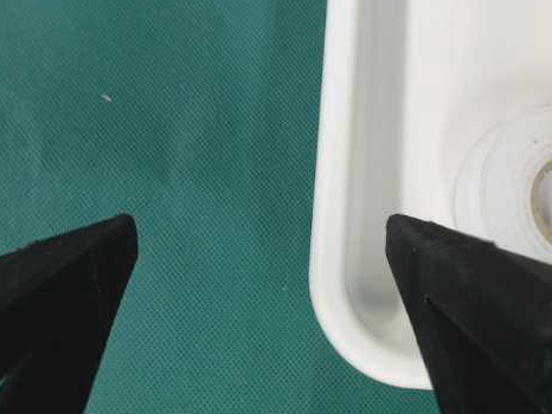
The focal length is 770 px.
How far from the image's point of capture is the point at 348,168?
236 mm

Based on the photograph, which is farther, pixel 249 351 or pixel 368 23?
pixel 368 23

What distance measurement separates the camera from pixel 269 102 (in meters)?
0.282

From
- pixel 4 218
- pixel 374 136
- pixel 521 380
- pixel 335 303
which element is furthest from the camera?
pixel 374 136

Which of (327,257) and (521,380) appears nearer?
(521,380)

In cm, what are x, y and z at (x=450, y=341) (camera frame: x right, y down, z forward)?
(2.9, 2.2, 12.9)

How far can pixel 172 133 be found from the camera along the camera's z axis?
0.893 ft

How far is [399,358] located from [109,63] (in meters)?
0.143

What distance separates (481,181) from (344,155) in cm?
6.1

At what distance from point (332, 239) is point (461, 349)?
0.343 ft

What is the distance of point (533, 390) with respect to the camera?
0.091 metres

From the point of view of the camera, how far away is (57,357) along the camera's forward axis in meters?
0.126

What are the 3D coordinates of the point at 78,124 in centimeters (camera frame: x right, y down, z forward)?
(-6.8, -2.9, 26.6)

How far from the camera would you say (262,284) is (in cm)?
26.7

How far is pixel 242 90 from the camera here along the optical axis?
281 mm

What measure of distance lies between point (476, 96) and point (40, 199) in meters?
0.165

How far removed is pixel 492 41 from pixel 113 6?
14.5 centimetres

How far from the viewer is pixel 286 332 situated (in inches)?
10.42

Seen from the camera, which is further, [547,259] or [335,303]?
[547,259]

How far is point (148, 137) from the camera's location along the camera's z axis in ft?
0.886

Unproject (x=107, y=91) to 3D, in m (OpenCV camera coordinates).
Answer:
(-0.059, -0.041, 0.271)

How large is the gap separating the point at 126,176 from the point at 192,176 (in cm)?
2.3

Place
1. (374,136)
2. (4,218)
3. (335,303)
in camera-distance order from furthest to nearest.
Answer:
(374,136), (4,218), (335,303)
